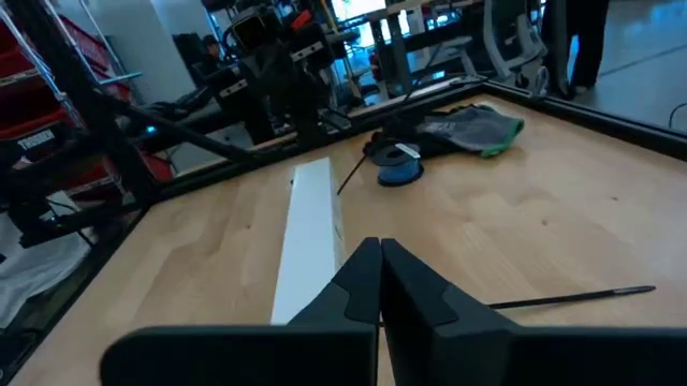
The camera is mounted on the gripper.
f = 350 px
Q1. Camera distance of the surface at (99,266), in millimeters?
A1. 542mm

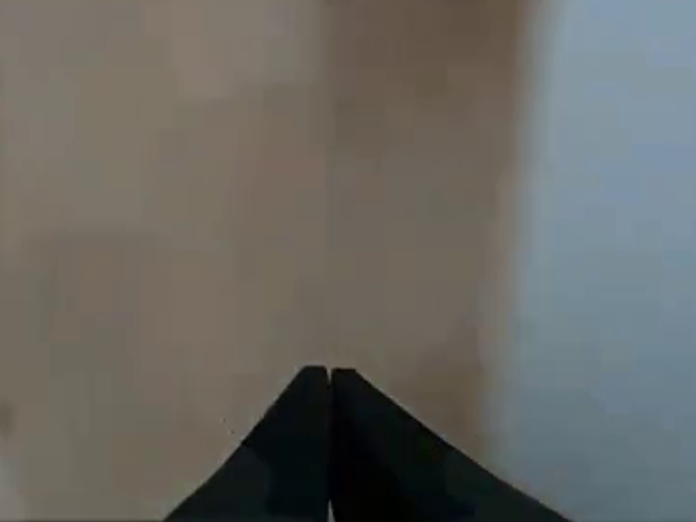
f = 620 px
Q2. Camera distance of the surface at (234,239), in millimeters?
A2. 162mm

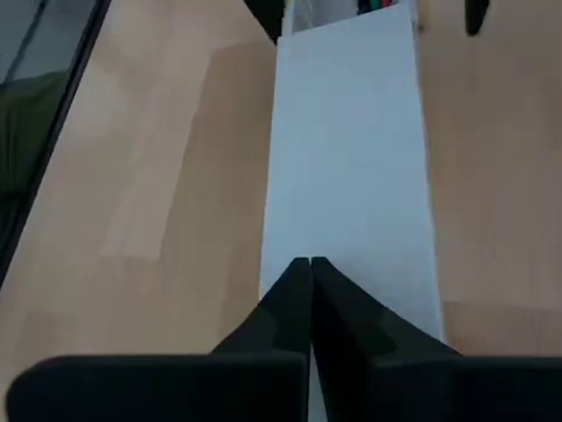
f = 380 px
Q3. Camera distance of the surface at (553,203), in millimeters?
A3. 117mm

